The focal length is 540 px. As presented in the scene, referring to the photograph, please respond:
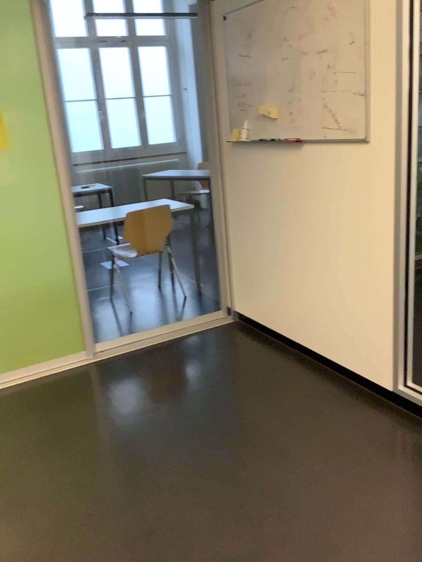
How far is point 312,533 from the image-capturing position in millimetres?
1950

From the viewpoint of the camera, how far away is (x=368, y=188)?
253cm

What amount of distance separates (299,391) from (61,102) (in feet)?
7.02

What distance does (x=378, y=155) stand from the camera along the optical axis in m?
2.43

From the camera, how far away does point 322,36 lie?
101 inches

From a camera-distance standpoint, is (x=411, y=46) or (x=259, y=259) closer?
(x=411, y=46)

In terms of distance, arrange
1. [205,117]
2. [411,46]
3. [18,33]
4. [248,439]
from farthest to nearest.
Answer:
[205,117]
[18,33]
[248,439]
[411,46]

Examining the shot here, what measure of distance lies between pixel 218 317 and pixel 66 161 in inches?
61.2

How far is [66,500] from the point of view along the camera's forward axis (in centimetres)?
223

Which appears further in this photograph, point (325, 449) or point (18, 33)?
point (18, 33)

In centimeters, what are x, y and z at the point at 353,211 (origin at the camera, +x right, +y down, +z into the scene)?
(70, -34, 265)

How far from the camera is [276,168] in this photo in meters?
3.14

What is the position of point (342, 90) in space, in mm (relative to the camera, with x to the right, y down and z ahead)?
(620, -900, 2522)

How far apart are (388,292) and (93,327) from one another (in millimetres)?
2296

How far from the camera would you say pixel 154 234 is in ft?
14.1

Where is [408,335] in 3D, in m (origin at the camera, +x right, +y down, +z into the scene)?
(0.94, 0.26, 2.60)

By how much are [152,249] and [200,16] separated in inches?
69.7

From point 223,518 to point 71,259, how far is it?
189 cm

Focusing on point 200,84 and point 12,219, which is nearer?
point 12,219

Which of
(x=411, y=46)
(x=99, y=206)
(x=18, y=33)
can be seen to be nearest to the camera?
(x=411, y=46)

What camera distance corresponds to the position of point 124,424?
274cm

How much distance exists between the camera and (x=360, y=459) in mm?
2321

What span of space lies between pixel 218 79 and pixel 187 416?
2.14 metres
